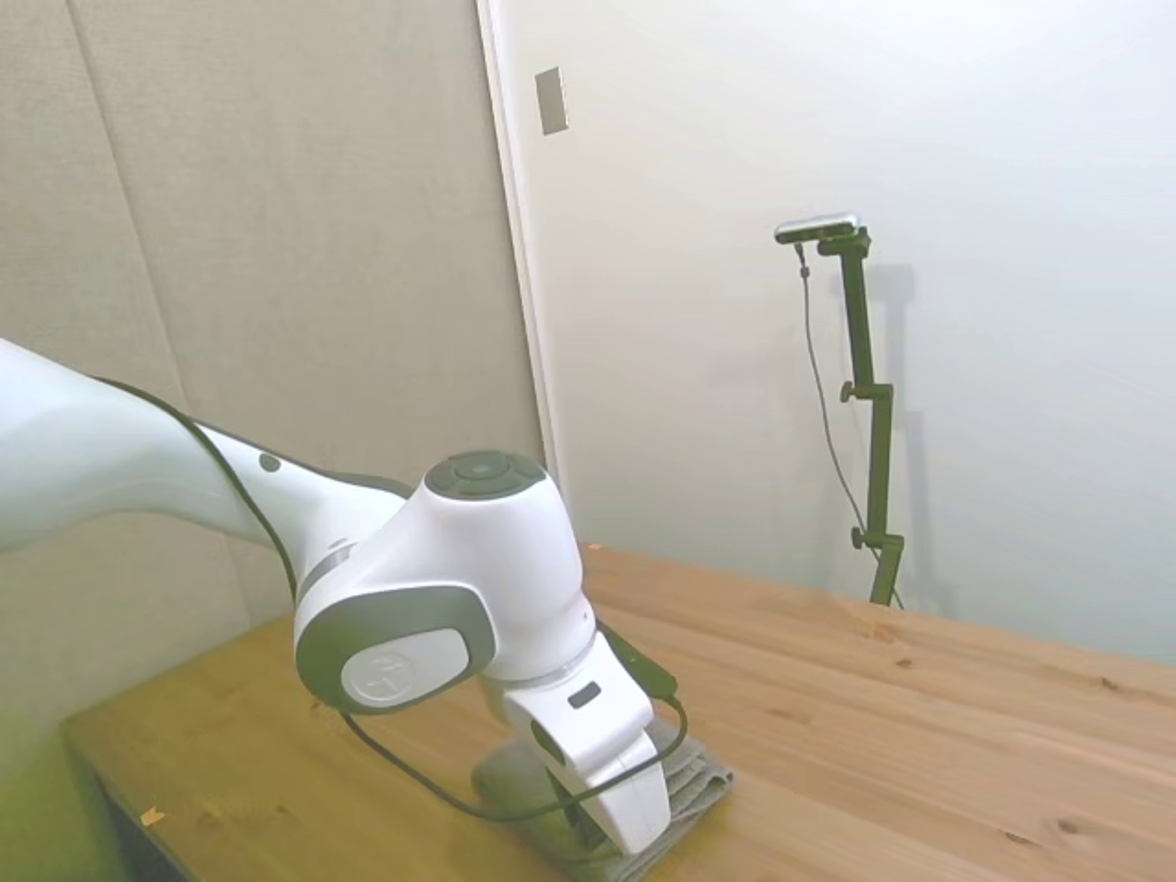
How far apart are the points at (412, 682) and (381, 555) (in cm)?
7.4
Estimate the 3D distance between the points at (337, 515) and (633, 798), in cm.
26.1
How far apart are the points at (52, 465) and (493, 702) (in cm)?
28.4
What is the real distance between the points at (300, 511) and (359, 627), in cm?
12.9
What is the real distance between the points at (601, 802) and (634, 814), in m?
0.025
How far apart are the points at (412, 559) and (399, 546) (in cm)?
1.1
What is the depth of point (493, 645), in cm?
42.7
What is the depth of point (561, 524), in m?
0.436
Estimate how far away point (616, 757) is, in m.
0.444
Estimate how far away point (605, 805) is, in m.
0.435
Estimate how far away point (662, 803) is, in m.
0.458
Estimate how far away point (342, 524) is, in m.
0.468
